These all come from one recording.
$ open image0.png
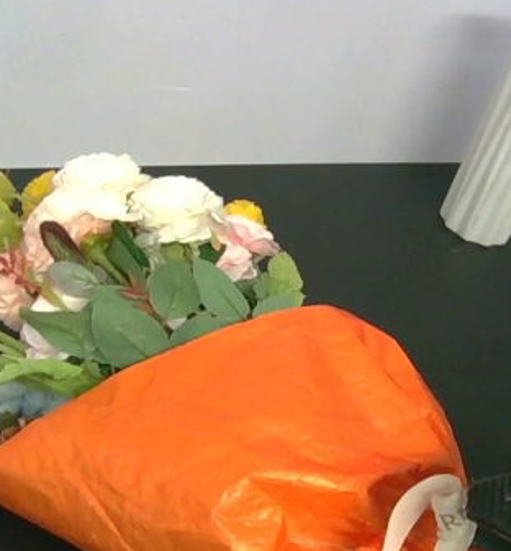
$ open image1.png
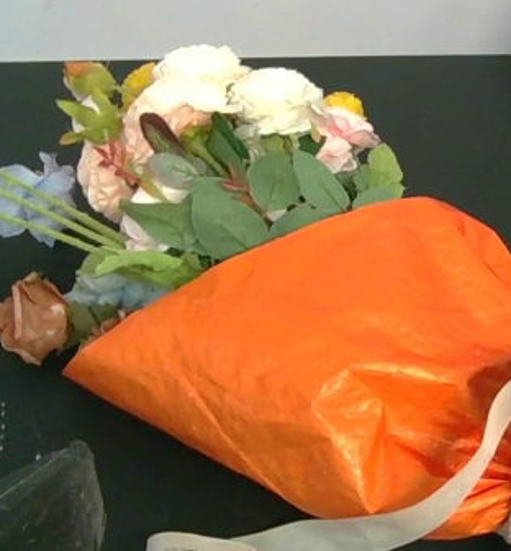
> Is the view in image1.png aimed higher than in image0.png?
no
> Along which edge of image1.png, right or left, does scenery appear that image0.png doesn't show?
left
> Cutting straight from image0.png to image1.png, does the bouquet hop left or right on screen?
right
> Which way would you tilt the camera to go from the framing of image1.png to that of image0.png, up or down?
up
